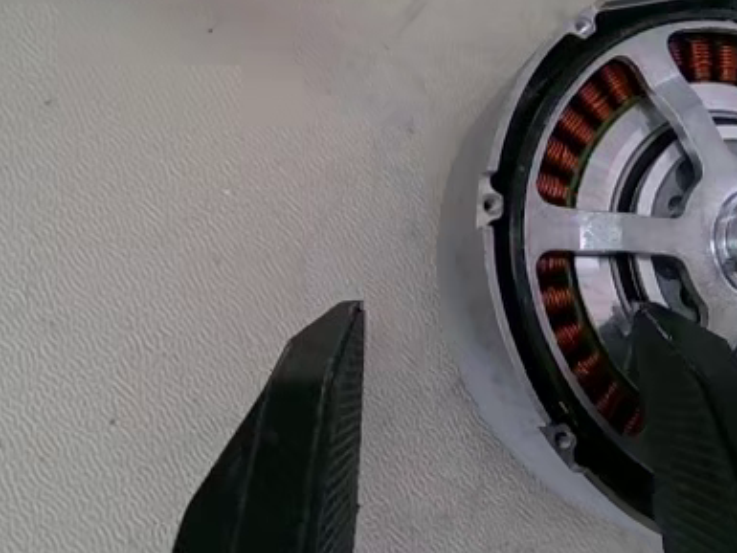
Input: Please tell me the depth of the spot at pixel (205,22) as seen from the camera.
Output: Roughly 141 mm from the viewpoint.
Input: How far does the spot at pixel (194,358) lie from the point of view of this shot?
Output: Approximately 132 mm.
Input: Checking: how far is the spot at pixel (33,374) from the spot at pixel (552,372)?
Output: Around 84 mm, point to point.
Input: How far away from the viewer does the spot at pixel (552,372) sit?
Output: The spot at pixel (552,372) sits about 108 mm away.
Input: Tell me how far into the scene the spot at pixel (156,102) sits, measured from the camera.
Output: Approximately 138 mm.
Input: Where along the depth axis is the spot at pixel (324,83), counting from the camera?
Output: Maybe 143 mm.
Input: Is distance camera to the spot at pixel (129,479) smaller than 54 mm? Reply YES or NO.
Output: NO.
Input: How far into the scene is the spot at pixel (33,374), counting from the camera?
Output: That's 129 mm.
